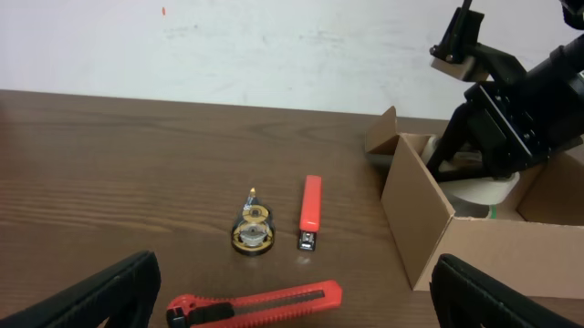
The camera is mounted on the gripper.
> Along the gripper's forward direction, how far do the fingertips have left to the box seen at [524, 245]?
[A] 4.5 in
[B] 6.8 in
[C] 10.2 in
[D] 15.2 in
A
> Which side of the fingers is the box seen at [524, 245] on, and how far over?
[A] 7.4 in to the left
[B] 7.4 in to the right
B
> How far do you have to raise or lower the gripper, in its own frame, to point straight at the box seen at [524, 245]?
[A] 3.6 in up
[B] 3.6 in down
B
